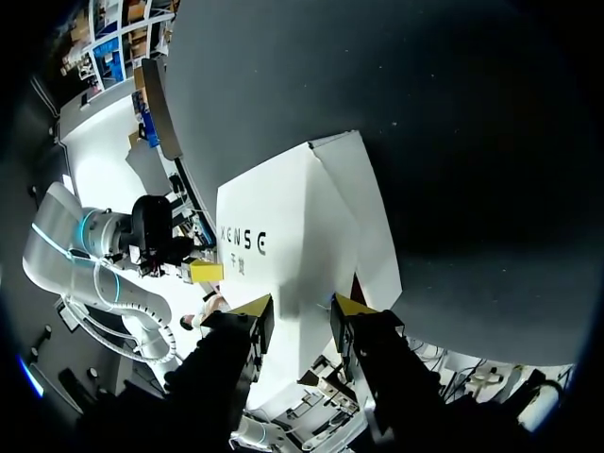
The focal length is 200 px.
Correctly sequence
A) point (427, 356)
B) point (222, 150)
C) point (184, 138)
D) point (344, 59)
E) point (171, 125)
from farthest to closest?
point (171, 125)
point (427, 356)
point (184, 138)
point (222, 150)
point (344, 59)

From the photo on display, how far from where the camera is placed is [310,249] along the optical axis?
10.3 cm

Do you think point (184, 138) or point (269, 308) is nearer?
point (269, 308)

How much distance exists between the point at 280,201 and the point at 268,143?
111 millimetres

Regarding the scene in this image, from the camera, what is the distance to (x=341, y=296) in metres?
0.105

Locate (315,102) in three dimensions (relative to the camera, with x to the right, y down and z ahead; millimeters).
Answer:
(8, -92, 126)

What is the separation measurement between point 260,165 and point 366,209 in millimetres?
79

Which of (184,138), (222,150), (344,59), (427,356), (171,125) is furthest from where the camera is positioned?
(171,125)

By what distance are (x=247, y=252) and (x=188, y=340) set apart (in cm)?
387.2

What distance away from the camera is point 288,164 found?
107 millimetres

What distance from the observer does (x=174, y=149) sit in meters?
1.239

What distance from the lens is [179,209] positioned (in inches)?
46.57

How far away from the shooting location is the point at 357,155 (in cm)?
11.3

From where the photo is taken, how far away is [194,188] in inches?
46.41

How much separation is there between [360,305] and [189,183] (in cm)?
140.1

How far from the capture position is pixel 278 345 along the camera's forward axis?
122 mm

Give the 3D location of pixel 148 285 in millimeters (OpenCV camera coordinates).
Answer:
(-2562, 964, 2431)

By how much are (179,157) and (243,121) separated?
4.146ft

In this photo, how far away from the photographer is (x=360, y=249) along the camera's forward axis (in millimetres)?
117

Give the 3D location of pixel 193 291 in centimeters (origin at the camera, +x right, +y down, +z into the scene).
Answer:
(-191.8, 111.5, 295.2)

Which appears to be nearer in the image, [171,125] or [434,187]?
[434,187]

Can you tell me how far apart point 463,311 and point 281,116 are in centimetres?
22.7
